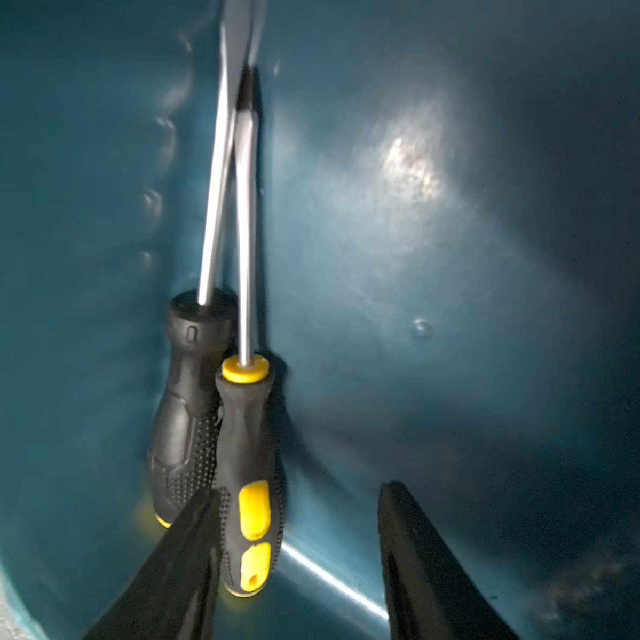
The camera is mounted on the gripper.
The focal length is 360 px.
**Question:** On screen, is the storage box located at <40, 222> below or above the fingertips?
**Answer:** Above

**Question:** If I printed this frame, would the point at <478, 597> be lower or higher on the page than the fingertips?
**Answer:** Lower

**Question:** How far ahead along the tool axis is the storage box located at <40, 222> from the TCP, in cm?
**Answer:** 1.0 cm

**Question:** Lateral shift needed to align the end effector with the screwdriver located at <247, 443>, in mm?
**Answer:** Left by 20 mm

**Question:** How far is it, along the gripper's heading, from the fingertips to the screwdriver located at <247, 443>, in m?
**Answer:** 0.017 m

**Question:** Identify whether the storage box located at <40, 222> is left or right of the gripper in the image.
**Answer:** Left

